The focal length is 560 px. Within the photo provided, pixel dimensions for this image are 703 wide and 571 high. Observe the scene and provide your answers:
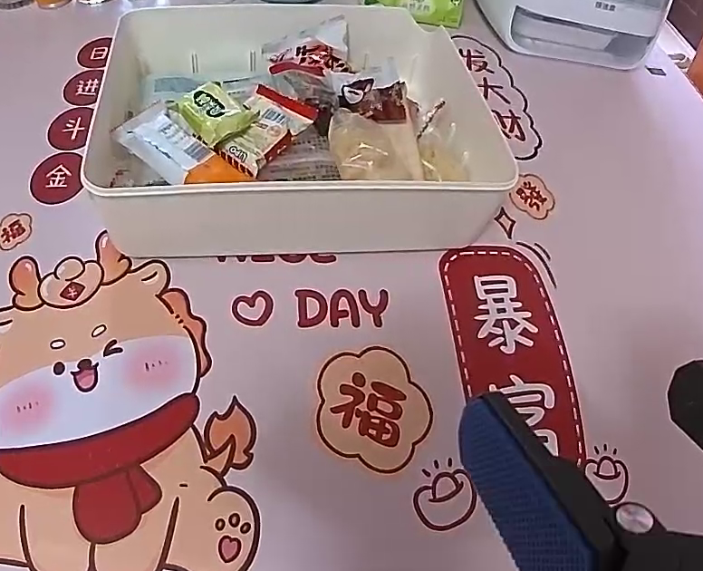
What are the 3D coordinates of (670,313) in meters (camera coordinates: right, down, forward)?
(0.303, 0.031, 0.461)

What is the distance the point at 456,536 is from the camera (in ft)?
1.089

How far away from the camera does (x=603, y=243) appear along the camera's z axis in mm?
492

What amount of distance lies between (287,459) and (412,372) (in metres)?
0.108

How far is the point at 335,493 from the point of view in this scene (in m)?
0.336

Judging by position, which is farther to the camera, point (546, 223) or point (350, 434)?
point (546, 223)

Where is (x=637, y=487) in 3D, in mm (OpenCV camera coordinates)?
(225, 153, 367)

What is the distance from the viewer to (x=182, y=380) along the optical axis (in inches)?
14.13

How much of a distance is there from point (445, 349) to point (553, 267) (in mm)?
137

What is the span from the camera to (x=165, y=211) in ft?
1.163

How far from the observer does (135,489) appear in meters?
0.312

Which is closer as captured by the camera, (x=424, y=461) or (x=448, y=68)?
(x=424, y=461)

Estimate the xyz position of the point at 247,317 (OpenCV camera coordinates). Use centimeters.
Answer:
(-7.4, 2.3, 39.3)

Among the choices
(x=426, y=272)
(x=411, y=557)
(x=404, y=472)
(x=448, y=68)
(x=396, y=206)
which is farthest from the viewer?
(x=448, y=68)

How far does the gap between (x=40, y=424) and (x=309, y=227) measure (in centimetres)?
23.3

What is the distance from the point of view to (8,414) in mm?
318

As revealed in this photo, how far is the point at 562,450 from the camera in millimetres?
375

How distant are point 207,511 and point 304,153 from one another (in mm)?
273

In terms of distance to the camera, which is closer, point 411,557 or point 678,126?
point 411,557

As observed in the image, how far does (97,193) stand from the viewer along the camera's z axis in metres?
0.328

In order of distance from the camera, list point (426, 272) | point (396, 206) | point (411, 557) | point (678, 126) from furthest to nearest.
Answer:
point (678, 126), point (426, 272), point (396, 206), point (411, 557)

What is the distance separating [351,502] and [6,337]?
268 mm

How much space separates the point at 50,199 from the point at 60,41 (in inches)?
10.54
